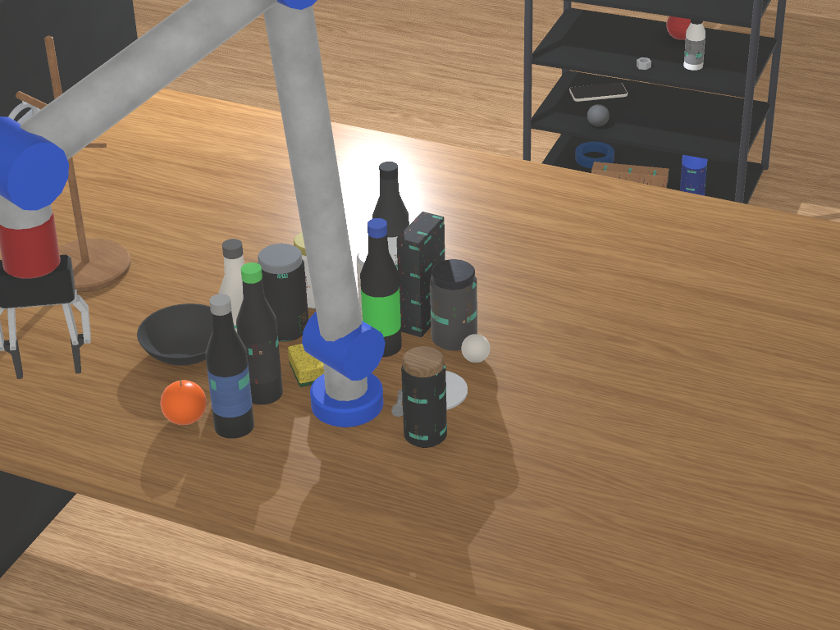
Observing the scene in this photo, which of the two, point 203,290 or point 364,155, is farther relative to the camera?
point 364,155

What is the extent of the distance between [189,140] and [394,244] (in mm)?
678

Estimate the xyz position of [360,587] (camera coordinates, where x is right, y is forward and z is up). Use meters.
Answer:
(-0.116, 3.367, -0.534)

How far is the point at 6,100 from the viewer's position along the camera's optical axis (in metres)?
3.09

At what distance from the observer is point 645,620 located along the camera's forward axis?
7.341 ft

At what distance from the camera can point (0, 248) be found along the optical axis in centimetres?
203.8

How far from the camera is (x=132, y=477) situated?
8.192 ft

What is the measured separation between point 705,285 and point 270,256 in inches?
28.62

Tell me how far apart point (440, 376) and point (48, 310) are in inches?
29.68

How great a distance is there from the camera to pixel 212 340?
2482 mm

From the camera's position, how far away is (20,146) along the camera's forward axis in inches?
76.50

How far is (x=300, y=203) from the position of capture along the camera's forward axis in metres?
2.36

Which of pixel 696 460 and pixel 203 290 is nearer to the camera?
pixel 696 460

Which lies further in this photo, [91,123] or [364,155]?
[364,155]

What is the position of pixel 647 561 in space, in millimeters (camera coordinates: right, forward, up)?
(308, 2327, -333)

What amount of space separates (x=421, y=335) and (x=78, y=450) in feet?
1.88

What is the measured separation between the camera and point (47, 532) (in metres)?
3.52
